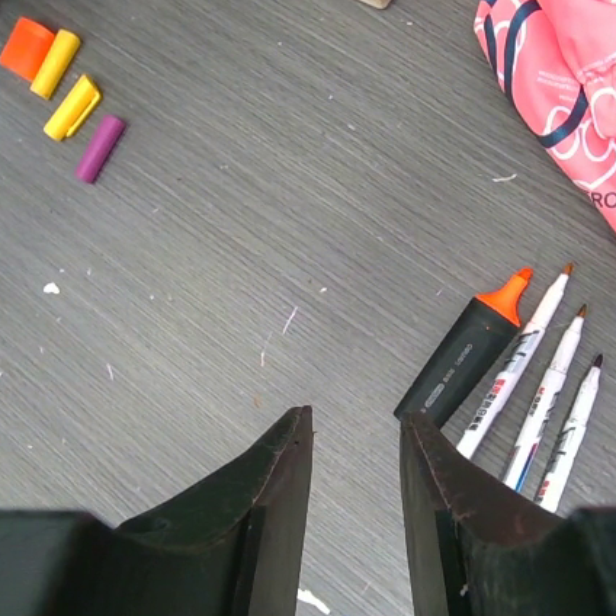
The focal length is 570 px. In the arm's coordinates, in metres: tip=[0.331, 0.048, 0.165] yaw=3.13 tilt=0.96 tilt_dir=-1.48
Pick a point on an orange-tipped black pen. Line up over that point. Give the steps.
Orange-tipped black pen: pixel (488, 324)
Spot straight below the gripper: (403, 411)
Gap right in the image: about 0.044 m
Gap up in the image: about 0.043 m
Image right, in the arm's axes = (cos(yaw), sin(yaw)) = (cos(3.13), sin(3.13)) = (-1.000, 0.012)
Image up, in the arm's axes = (-sin(yaw), cos(yaw)) = (-0.012, -1.000)
Move = gap right * image right + gap up * image up = 0.044 * (-1.000, 0.012) + 0.043 * (-0.012, -1.000) = (-0.045, -0.042) m
New position = tip + move = (0.331, 0.048) + (-0.045, -0.042) = (0.286, 0.006) m
Distance to move = sqrt((-0.045)^2 + (-0.042)^2) = 0.062 m
Already lined up (within 0.02 m)? 0.062 >= 0.02, so no
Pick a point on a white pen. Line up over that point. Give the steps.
White pen: pixel (531, 339)
Spot straight below the gripper: (403, 411)
Gap right in the image: about 0.065 m
Gap up in the image: about 0.036 m
Image right, in the arm's axes = (cos(yaw), sin(yaw)) = (cos(3.13), sin(3.13)) = (-1.000, 0.012)
Image up, in the arm's axes = (-sin(yaw), cos(yaw)) = (-0.012, -1.000)
Move = gap right * image right + gap up * image up = 0.065 * (-1.000, 0.012) + 0.036 * (-0.012, -1.000) = (-0.065, -0.035) m
New position = tip + move = (0.331, 0.048) + (-0.065, -0.035) = (0.266, 0.013) m
Distance to move = sqrt((-0.065)^2 + (-0.035)^2) = 0.074 m
Already lined up (within 0.02 m)? 0.074 >= 0.02, so no
